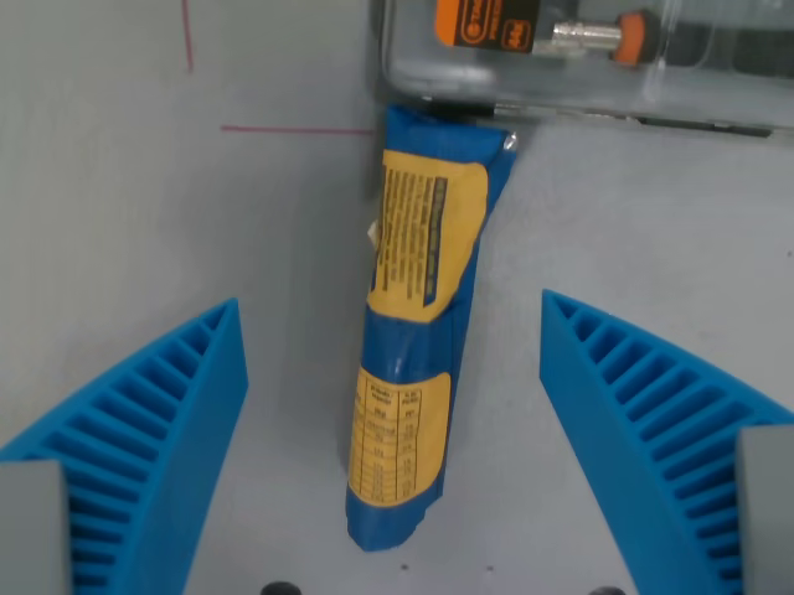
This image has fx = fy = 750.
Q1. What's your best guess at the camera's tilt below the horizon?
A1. 62 degrees

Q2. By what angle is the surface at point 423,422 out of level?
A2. 32 degrees

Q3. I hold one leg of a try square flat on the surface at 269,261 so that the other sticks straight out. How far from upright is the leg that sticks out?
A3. 0 degrees

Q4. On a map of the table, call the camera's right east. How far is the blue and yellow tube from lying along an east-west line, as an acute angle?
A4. 82 degrees

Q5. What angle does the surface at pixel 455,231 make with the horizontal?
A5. 8 degrees

